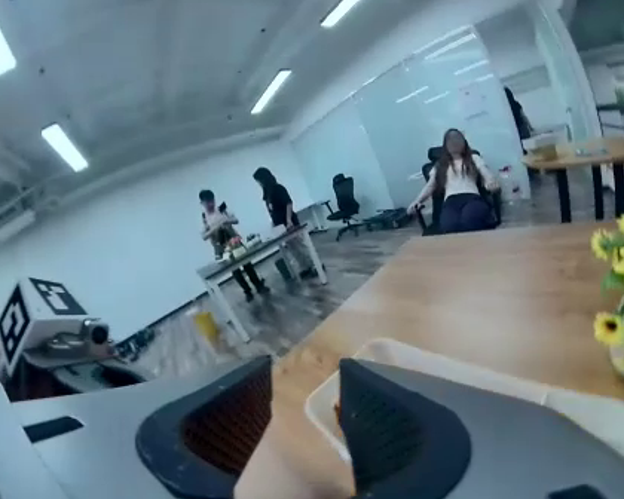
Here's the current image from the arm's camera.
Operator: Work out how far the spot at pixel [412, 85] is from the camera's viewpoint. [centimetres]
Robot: Seen from the camera, the spot at pixel [412, 85] lies at a depth of 257.8cm.
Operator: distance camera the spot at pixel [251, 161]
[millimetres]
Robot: In camera coordinates, the spot at pixel [251, 161] has a depth of 4467mm.
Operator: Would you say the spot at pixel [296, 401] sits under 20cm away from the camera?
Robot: No.
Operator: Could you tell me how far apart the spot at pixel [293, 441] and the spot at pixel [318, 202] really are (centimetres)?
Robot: The spot at pixel [293, 441] and the spot at pixel [318, 202] are 490.7cm apart.
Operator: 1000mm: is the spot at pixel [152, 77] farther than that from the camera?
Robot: Yes.
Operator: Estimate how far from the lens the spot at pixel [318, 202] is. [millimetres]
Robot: The range from the camera to the spot at pixel [318, 202] is 4974mm.
